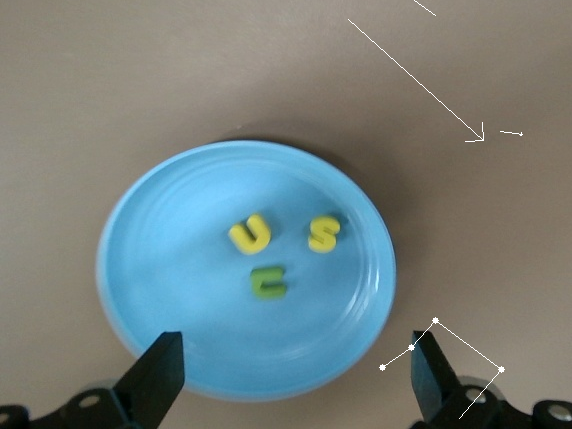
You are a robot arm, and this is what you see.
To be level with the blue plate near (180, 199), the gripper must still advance 96 mm.
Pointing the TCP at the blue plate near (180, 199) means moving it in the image up.
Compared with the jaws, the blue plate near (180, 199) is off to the left.
